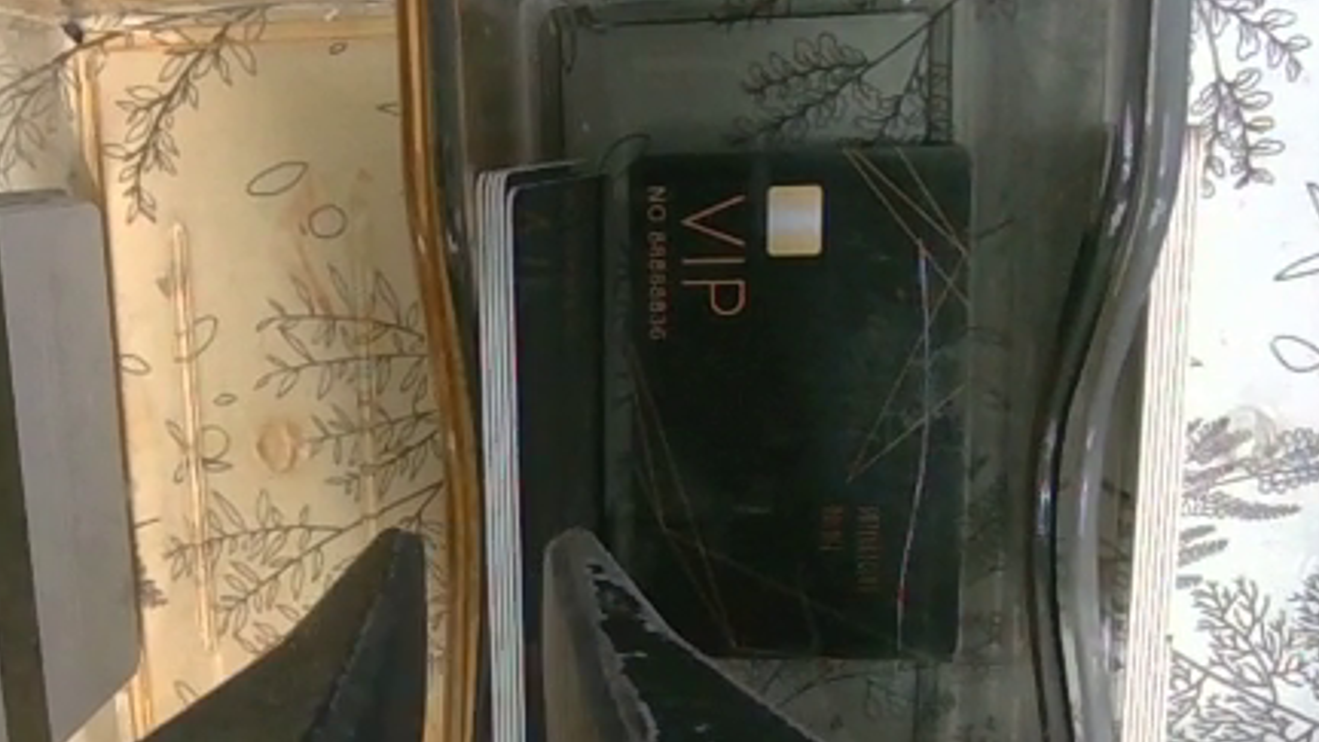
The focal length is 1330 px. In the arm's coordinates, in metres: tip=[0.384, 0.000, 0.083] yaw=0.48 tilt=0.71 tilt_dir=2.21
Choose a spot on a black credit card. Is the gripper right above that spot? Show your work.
Black credit card: pixel (795, 251)
Going straight down, the gripper lands at: (511, 500)
Error right in the image ≈ 0.039 m
Error up in the image ≈ 0.030 m
Image right, in the arm's axes = (cos(yaw), sin(yaw)) = (cos(0.48), sin(0.48)) = (0.887, 0.462)
Image up, in the arm's axes = (-sin(yaw), cos(yaw)) = (-0.462, 0.887)
Move = error right · image right + error up · image up = 0.039 · (0.887, 0.462) + 0.030 · (-0.462, 0.887) = (0.021, 0.045) m
Goal = tip + move = (0.384, 0.000) + (0.021, 0.045) = (0.405, 0.045) m
Distance to move = √(0.021² + 0.045²) = 0.050 m
Lined up (within 0.02 m)? 0.050 ≥ 0.02, so no
